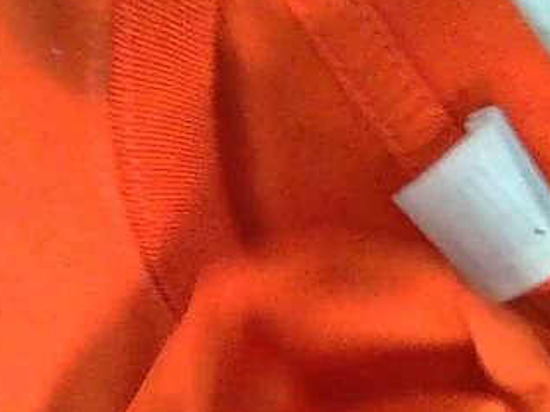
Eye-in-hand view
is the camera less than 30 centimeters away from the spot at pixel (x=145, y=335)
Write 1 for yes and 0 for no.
1
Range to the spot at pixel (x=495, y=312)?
Roughly 11.0 centimeters.
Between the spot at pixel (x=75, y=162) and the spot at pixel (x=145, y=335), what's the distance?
Roughly 4.0 centimeters.
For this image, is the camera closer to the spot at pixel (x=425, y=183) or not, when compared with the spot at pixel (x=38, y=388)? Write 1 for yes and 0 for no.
1
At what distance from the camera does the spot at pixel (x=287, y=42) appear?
Roughly 11.6 centimeters.
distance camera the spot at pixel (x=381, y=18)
Roughly 11.2 centimeters.
